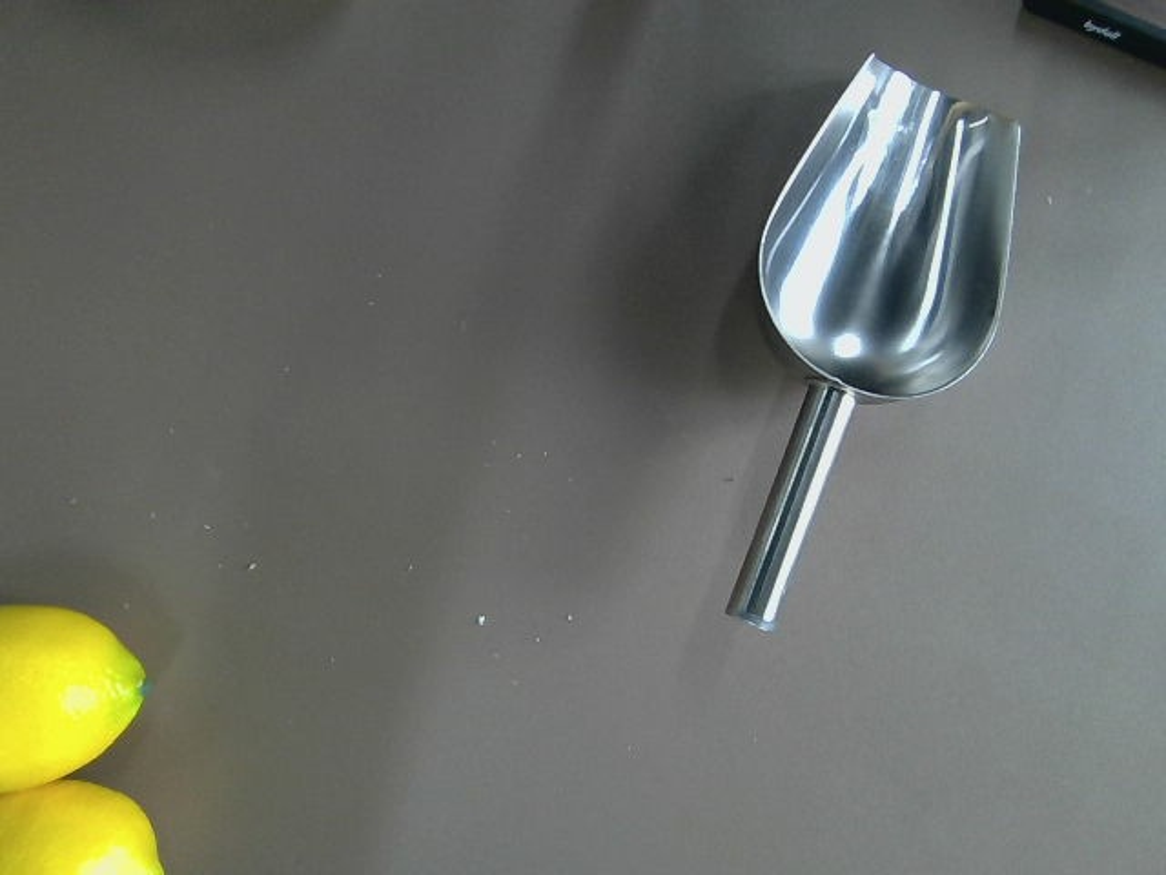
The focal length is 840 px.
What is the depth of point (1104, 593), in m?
0.371
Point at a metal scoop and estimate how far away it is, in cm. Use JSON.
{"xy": [888, 228], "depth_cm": 34.4}
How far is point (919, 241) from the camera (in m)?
0.344
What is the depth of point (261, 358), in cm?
35.2
